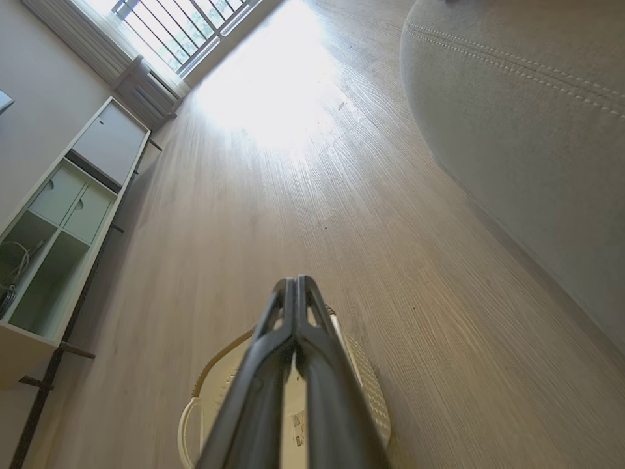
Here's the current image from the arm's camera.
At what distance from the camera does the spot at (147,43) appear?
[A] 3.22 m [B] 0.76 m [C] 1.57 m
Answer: [A] 3.22 m
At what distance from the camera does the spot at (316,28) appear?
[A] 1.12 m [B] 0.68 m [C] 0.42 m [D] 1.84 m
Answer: [D] 1.84 m
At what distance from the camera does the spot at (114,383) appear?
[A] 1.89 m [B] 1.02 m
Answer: [B] 1.02 m
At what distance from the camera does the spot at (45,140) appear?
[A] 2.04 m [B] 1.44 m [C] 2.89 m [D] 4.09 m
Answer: [A] 2.04 m
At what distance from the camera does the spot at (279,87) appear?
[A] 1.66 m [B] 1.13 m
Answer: [A] 1.66 m
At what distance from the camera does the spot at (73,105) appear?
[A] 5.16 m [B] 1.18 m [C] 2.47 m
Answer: [C] 2.47 m
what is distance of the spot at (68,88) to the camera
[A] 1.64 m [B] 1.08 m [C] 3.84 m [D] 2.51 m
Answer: [D] 2.51 m
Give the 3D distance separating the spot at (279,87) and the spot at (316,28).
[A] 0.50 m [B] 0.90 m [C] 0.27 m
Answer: [A] 0.50 m
